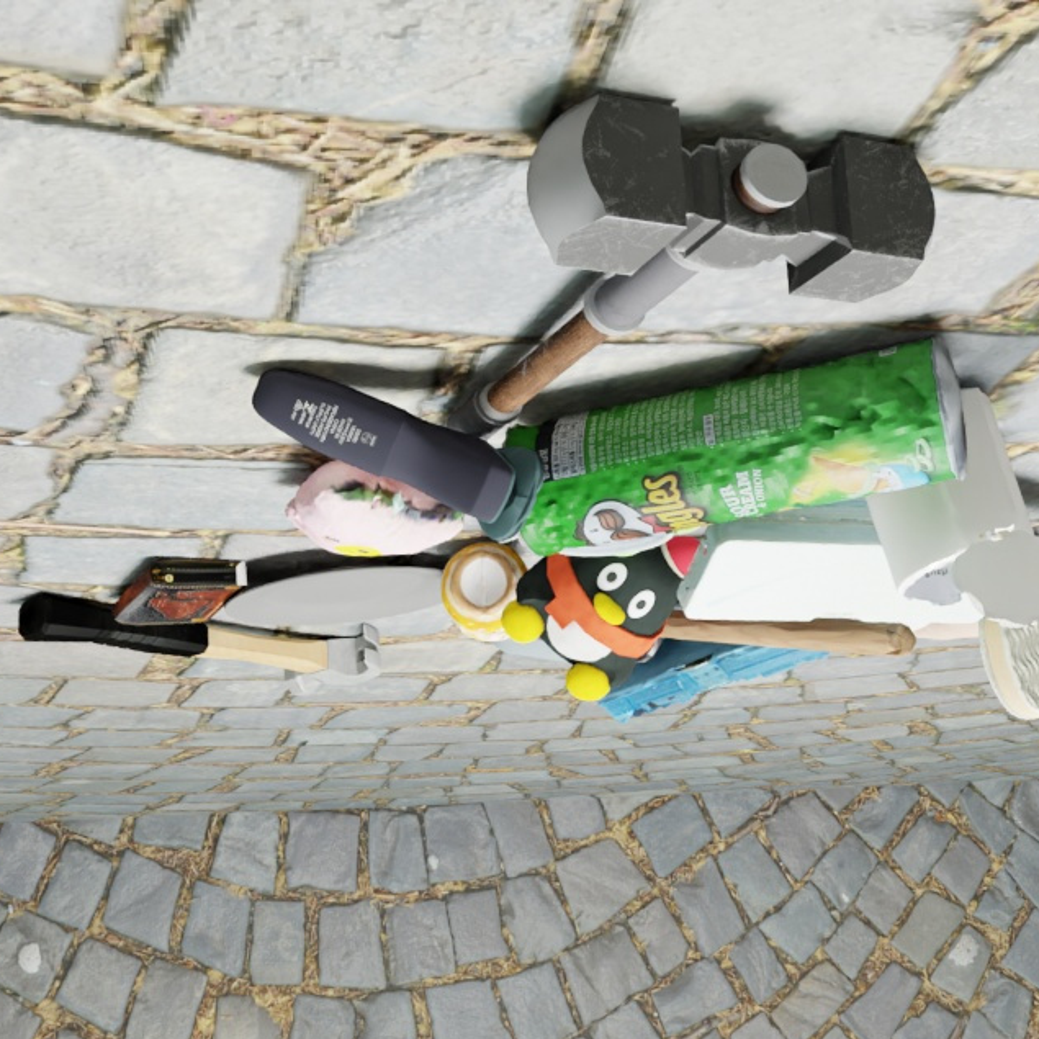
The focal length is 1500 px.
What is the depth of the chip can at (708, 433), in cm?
74.7
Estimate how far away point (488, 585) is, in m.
1.03
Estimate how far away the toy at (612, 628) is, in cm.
98.2
